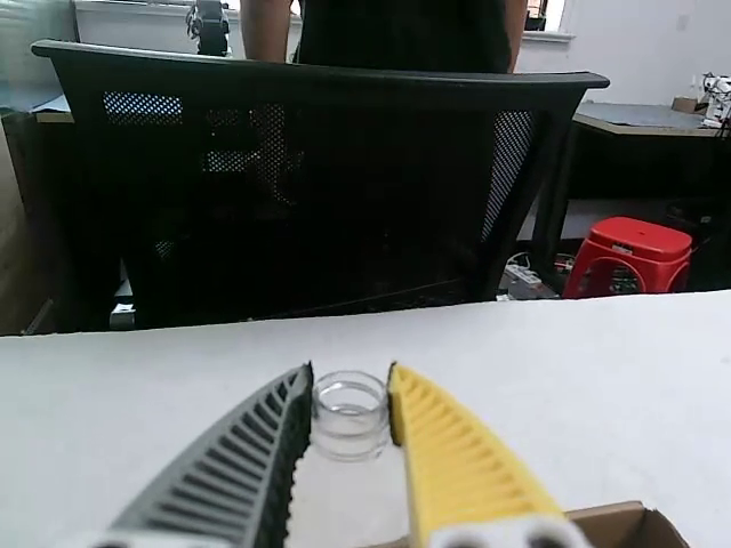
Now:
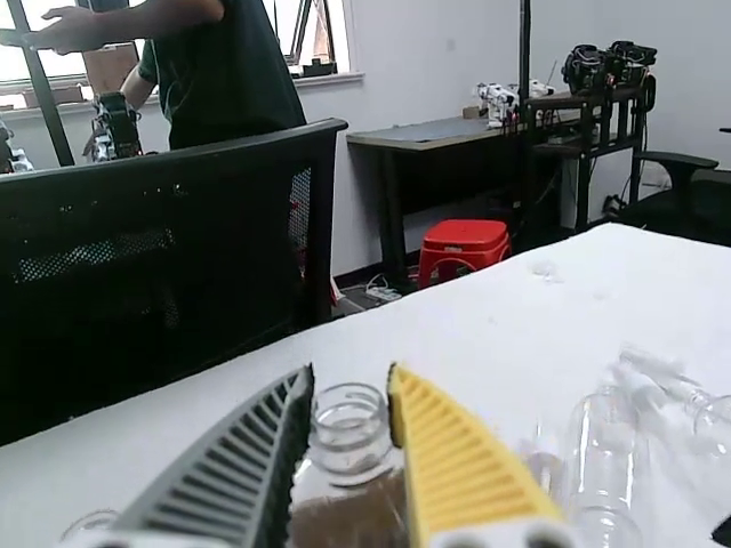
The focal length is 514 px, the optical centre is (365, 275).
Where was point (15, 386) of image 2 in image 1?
[199, 270]
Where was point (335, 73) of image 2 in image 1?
[541, 30]
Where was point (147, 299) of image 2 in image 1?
[336, 222]
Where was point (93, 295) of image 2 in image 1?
[290, 204]
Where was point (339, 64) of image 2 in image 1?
[549, 21]
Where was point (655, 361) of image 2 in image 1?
out of view
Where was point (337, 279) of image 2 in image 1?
hidden
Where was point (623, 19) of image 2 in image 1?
out of view
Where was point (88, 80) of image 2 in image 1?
out of view
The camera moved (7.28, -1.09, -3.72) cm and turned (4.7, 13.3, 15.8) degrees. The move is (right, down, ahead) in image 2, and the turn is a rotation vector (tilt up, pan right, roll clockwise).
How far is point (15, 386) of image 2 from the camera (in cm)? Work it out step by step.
Same point in image 1: (199, 270)
Lens distortion: small
Corrected for the turn = (199, 270) rotated by (-4.7, -13.3, -15.8) degrees = (66, 382)
Disparity in x = 66 - 15 = 51 px
Pixels from centre = 66 - 365 = -299 px
Depth = (focal length * move right - pixels from centre * move ahead) / disparity = (514 * 7.28 - (-299) * (-3.72)) / 51 = (3741.92 - 1112.28) / 51 = 2629.64 / 51 = 51.6 cm
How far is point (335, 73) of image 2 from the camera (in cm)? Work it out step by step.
Same point in image 1: (541, 30)
Lens distortion: small
Corrected for the turn = (541, 30) rotated by (-4.7, -13.3, -15.8) degrees = (351, 67)
Disparity in x = 351 - 335 = 16 px
Pixels from centre = 351 - 365 = -14 px
Depth = (focal length * move right - pixels from centre * move ahead) / disparity = (514 * 7.28 - (-14) * (-3.72)) / 16 = (3741.92 - 52.08) / 16 = 3689.84 / 16 = 230.6 cm
